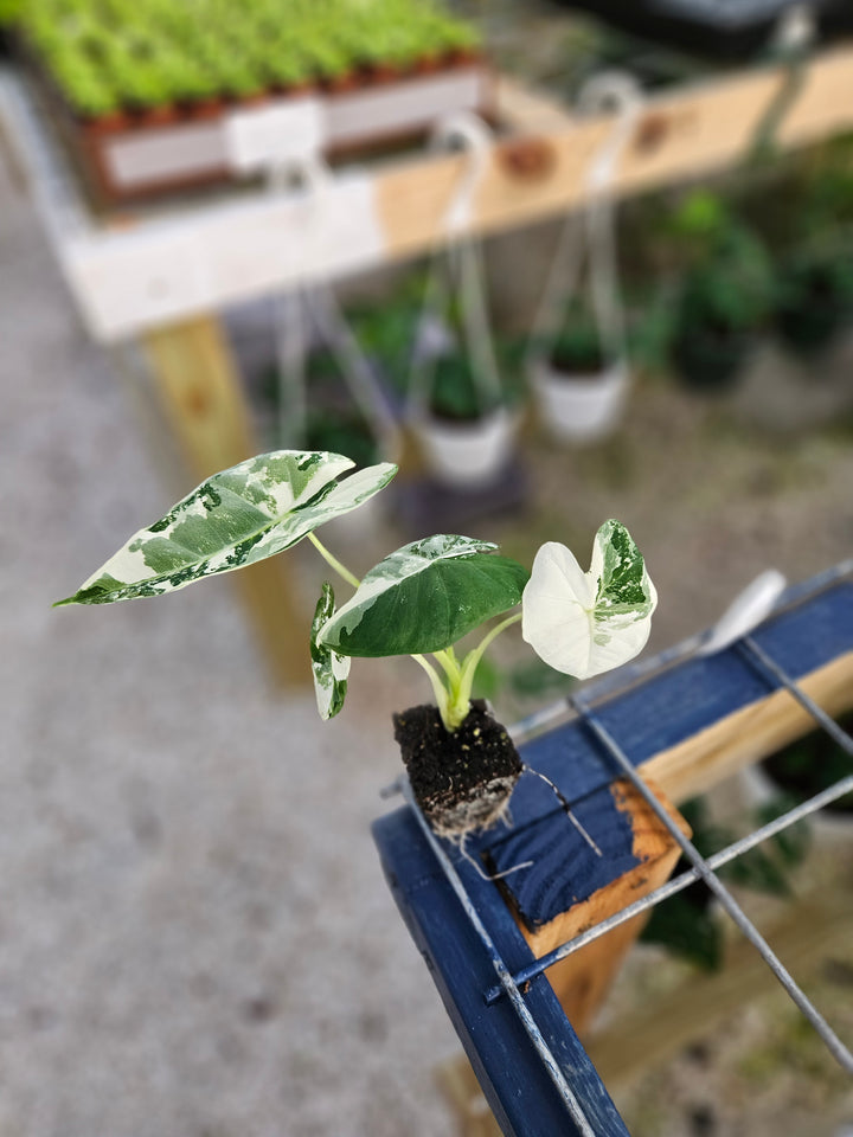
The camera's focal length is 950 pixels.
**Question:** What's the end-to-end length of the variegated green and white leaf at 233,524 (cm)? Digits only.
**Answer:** 11.3

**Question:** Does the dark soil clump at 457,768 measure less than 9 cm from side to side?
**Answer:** Yes

